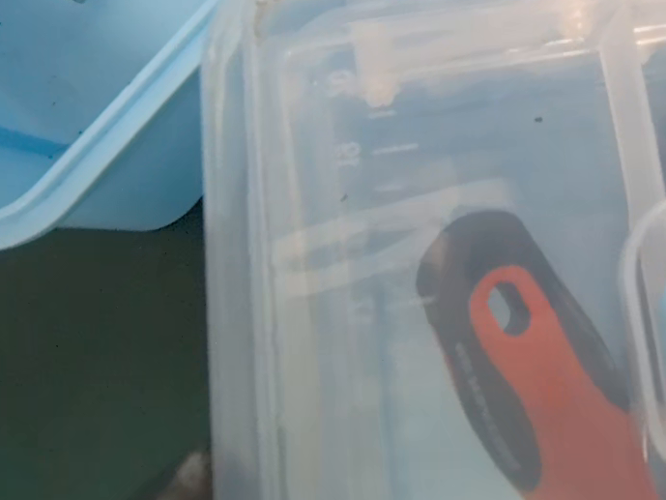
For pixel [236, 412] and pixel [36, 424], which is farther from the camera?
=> pixel [36, 424]
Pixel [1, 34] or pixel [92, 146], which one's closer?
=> pixel [92, 146]
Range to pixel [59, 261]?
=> ~9.8 inches
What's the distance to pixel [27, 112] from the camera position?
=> ~10.0 inches
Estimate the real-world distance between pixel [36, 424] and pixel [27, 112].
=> ~3.6 inches
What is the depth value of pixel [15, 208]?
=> ~6.8 inches
